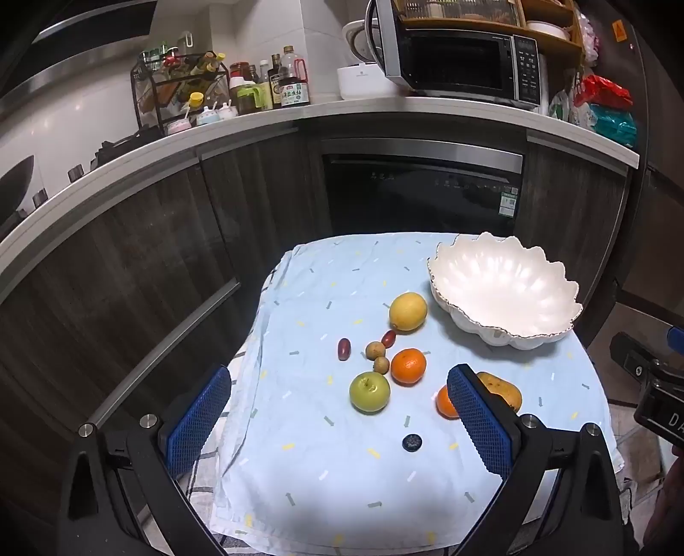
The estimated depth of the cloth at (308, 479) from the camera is 23 cm.
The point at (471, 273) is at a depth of 46 cm.
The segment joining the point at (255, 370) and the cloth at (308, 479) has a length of 18 cm.
